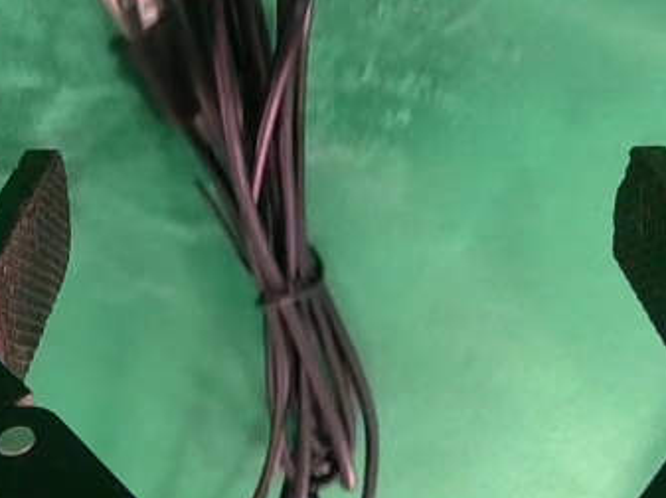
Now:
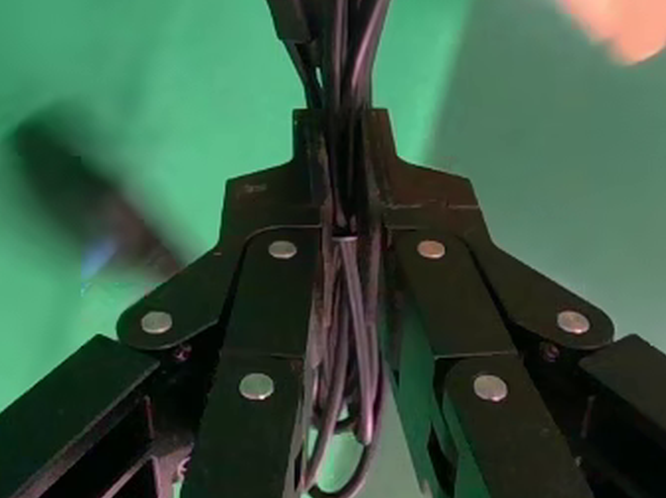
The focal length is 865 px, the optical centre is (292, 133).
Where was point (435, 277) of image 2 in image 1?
on the gripper
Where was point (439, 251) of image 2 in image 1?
on the gripper
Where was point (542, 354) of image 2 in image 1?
on the gripper
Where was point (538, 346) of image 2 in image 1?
on the gripper
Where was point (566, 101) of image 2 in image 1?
out of view
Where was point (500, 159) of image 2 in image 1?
out of view
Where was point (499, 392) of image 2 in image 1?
on the gripper
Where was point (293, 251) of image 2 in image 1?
on the gripper
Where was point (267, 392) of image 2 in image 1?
on the gripper
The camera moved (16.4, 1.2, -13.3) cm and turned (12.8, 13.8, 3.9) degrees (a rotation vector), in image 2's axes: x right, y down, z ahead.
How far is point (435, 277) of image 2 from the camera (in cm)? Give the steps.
Match in image 1: it moves with the camera, so can't triangulate
Depth by eye ≈ 10.8 cm
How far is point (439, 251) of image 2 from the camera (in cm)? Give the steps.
Match in image 1: it moves with the camera, so can't triangulate
Depth by eye ≈ 11.5 cm
